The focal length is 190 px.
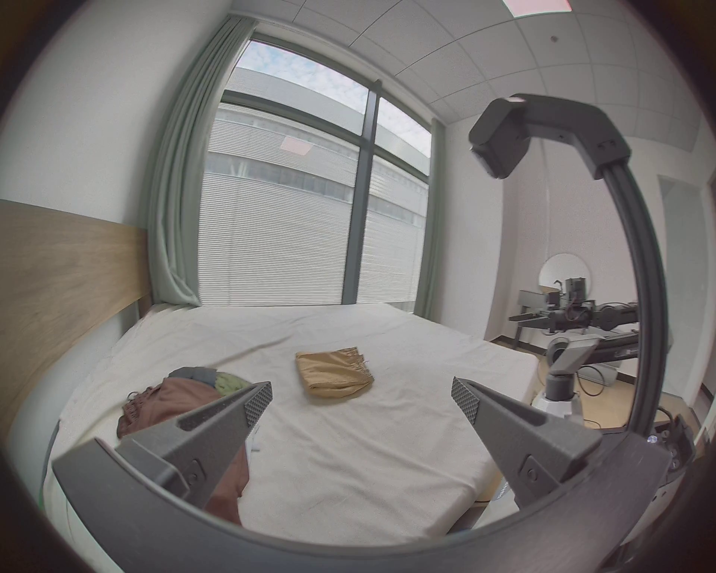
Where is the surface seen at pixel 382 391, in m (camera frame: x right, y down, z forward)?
(0.081, 0.341, 0.581)

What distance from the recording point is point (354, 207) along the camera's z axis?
178.1 centimetres

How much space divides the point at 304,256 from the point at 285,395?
4.121 feet

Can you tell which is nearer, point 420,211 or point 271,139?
point 271,139

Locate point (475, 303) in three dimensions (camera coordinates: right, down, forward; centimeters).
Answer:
(130.9, 18.3, 194.9)

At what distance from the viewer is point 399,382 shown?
0.639 meters

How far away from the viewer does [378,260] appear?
2.007 meters

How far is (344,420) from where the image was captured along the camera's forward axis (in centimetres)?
43.9

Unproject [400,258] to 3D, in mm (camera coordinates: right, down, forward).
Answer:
(493, -328, 2185)

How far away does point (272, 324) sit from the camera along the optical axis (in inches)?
39.80

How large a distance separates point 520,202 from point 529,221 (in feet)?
0.960

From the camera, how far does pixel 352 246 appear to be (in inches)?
71.27

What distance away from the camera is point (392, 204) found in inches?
79.48

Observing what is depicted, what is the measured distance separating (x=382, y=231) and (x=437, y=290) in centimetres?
101.4

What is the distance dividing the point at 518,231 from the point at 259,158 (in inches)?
118.97

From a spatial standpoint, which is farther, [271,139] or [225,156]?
[271,139]

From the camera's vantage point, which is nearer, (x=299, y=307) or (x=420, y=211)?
(x=299, y=307)

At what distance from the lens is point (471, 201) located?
193.4 cm

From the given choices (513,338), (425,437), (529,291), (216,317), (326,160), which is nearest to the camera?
(425,437)

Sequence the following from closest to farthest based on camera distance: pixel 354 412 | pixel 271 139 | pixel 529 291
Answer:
pixel 354 412, pixel 271 139, pixel 529 291

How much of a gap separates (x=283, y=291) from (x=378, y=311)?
0.805 metres

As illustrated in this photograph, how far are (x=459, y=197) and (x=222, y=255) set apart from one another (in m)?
2.497

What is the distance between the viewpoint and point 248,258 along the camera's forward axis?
1.298 m
